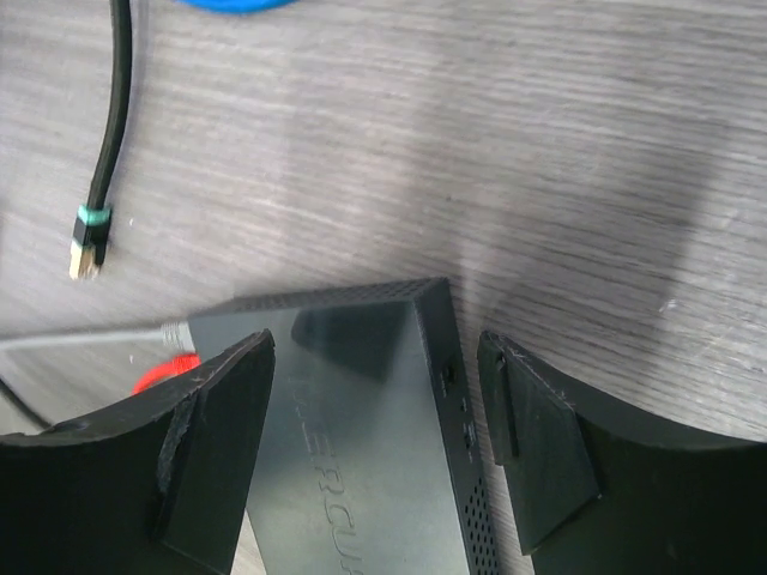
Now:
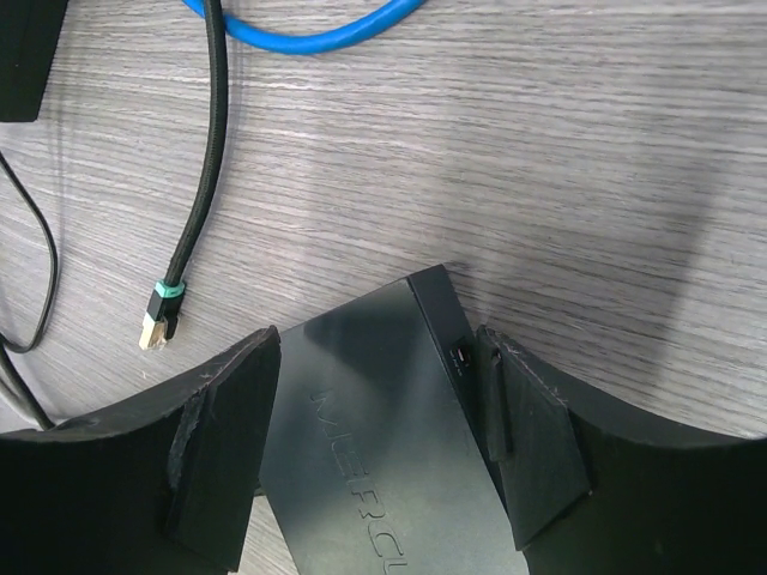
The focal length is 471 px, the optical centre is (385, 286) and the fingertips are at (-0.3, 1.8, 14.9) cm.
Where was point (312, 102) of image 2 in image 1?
[244, 64]
